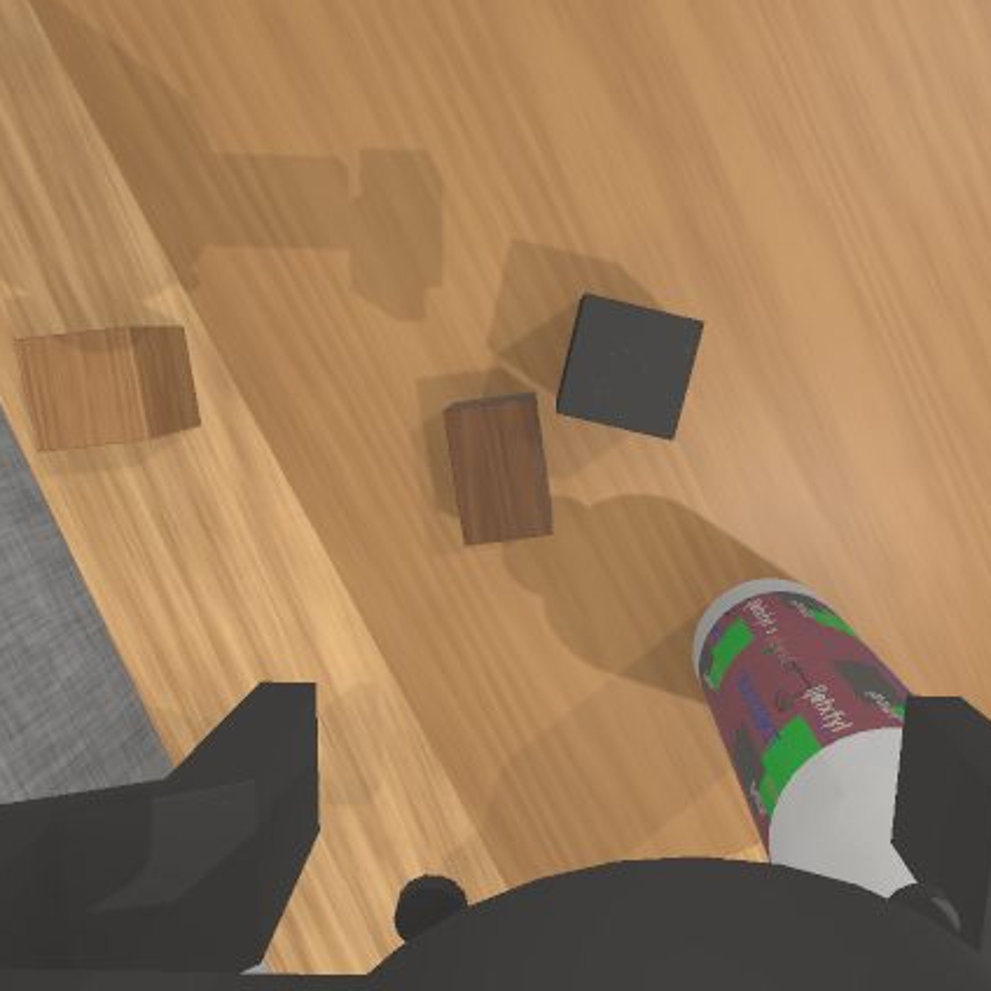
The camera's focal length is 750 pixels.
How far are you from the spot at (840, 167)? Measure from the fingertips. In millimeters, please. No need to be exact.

250 mm

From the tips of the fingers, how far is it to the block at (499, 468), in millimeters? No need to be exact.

172 mm

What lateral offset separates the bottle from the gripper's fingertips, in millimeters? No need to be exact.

61 mm to the right

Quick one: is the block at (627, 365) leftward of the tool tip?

no

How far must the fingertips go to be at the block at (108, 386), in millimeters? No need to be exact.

229 mm

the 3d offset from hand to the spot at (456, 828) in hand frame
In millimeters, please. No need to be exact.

48 mm to the left, 156 mm down, 196 mm forward

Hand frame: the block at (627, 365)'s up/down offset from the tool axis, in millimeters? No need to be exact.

45 mm up

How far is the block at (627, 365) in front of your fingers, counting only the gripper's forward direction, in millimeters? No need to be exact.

142 mm

